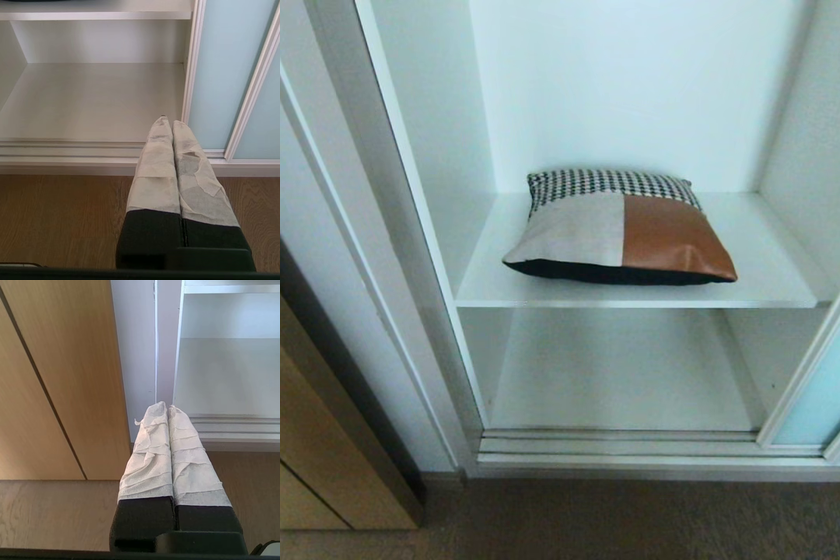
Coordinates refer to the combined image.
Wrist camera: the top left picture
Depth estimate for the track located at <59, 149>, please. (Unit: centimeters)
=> Looks like 87.5 centimeters.
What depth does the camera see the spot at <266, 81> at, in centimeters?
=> The spot at <266, 81> sits about 56.5 centimeters away.
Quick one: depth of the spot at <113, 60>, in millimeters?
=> It's 1163 millimeters away.
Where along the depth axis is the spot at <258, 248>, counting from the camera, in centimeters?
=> 70.4 centimeters or so.
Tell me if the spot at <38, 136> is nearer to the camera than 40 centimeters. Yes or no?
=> no
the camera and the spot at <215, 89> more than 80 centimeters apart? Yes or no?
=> no
